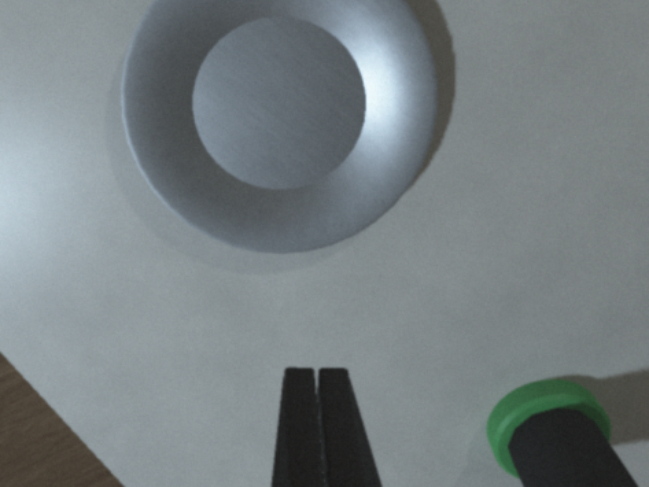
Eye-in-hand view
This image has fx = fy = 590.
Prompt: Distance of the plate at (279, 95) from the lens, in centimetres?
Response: Approximately 35.9 centimetres.

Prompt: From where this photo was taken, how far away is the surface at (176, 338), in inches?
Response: Approximately 17.2 inches.

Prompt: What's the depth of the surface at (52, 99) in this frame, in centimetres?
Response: Approximately 35.5 centimetres.

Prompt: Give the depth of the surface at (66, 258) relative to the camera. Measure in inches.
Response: Approximately 15.9 inches.

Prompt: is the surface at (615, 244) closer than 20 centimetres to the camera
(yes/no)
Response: No.

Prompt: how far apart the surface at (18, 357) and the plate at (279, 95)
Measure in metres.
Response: Approximately 0.282 metres.

